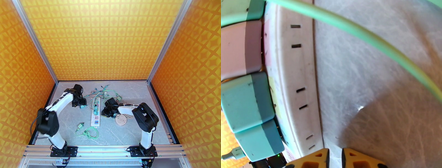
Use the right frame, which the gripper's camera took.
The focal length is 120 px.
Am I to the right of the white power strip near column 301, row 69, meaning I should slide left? Yes
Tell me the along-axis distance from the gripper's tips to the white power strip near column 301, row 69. 1.4 centimeters
